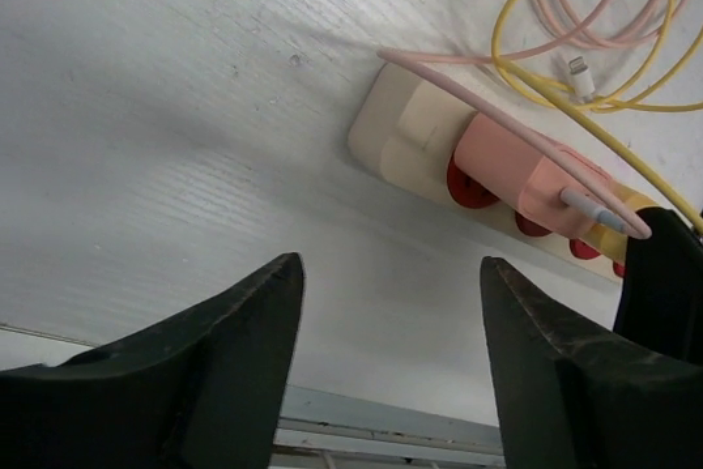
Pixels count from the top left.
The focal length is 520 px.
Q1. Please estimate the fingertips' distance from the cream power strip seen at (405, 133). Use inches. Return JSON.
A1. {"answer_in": 2.4}

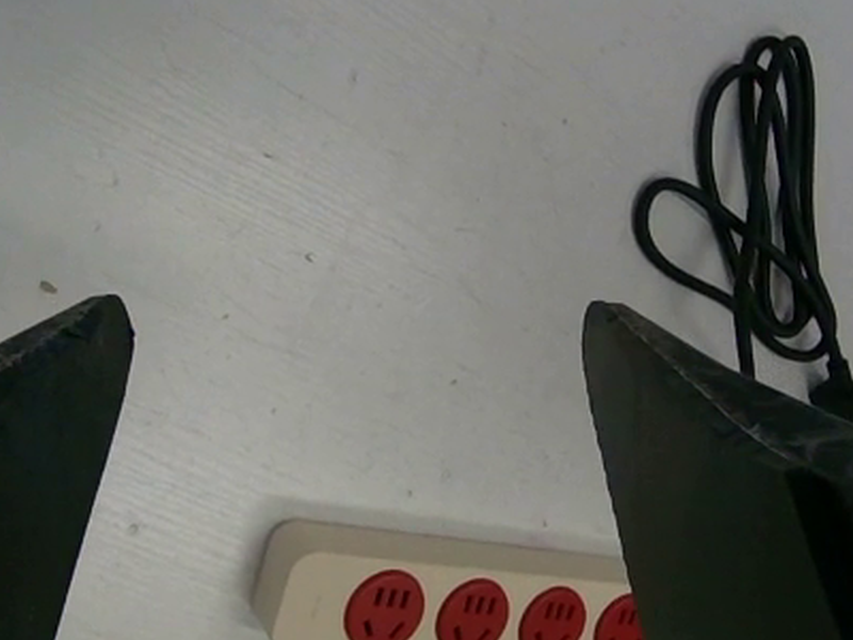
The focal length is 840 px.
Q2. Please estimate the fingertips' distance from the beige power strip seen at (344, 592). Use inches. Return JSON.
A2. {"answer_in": 9.5}

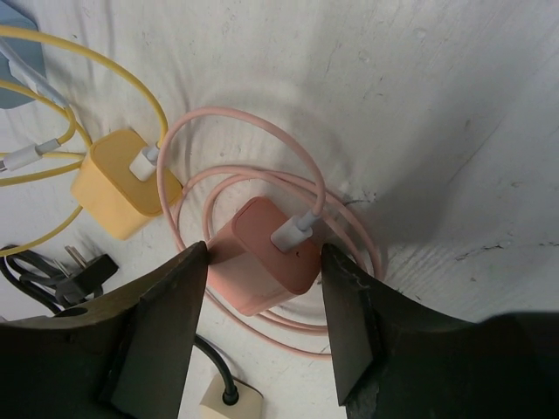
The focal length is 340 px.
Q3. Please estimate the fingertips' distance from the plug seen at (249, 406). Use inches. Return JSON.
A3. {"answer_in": 7.5}

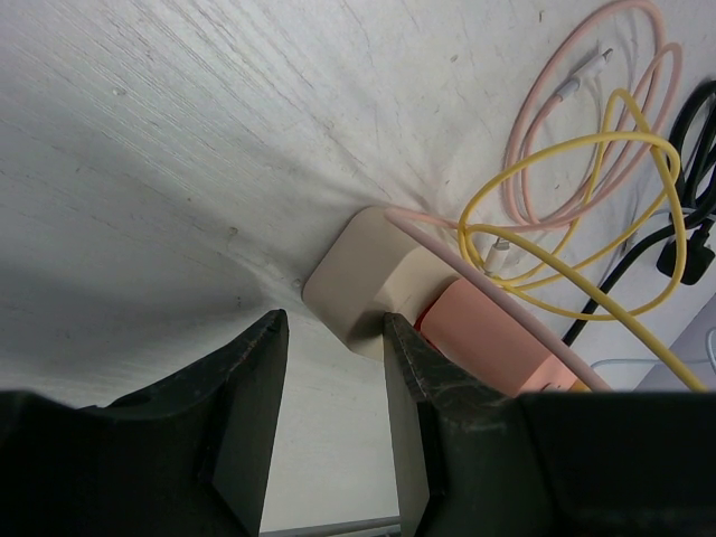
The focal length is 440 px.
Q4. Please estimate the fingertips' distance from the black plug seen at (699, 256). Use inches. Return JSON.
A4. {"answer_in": 15.6}

